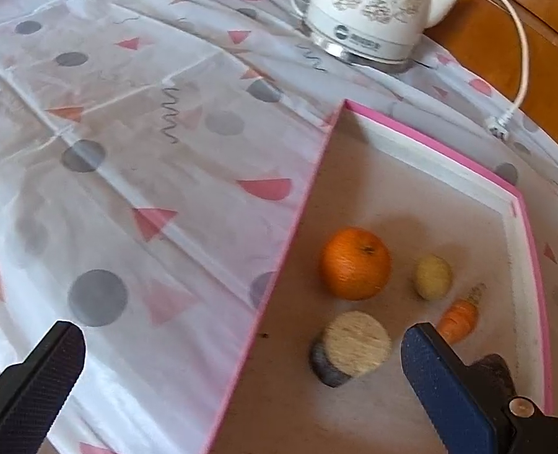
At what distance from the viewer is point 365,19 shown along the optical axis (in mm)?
376

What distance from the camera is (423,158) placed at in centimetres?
30.4

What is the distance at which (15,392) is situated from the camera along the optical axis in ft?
0.212

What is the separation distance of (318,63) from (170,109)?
0.594ft

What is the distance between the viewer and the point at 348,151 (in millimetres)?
294

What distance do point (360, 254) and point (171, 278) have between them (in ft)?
0.316

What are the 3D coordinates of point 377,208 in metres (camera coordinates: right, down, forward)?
(0.070, -0.013, 0.264)

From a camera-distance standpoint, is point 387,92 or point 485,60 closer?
point 387,92

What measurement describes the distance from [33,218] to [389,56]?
414 millimetres

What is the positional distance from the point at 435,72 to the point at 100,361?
0.527m

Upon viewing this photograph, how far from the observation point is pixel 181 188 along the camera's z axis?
0.746 feet

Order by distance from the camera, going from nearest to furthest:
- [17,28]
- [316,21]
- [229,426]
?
[229,426]
[17,28]
[316,21]

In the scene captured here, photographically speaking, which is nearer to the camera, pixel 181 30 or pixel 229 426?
pixel 229 426

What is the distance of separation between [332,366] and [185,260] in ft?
0.307

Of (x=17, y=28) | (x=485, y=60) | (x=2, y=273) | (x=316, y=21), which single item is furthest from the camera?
(x=485, y=60)

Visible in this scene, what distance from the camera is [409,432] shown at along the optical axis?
171 mm

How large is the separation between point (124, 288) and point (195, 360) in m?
0.050

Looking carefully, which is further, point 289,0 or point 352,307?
point 289,0

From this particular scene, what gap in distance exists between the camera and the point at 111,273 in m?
0.179

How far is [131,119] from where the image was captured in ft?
0.838

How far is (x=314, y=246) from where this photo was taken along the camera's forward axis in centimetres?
22.7

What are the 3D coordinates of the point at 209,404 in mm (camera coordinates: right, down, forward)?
(-30, 81, 158)

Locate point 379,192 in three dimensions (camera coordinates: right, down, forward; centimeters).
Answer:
(7.5, -2.5, 27.5)
